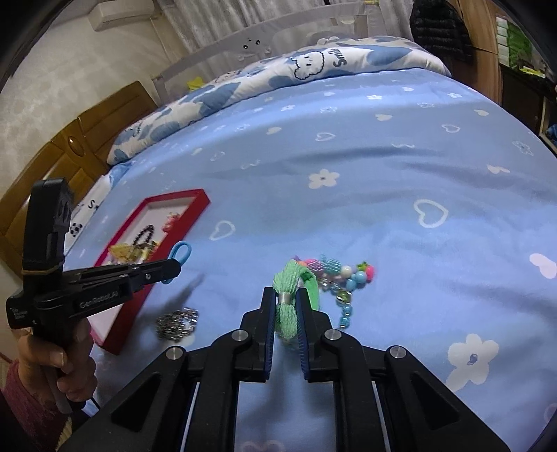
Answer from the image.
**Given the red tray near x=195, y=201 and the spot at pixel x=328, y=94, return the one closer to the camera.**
red tray near x=195, y=201

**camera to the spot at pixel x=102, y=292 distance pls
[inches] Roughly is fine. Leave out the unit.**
4

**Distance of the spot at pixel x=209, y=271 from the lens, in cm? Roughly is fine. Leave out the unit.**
23

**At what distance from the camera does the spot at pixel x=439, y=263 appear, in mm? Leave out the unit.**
143

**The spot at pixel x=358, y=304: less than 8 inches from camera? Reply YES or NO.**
YES

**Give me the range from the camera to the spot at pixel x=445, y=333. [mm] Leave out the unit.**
104

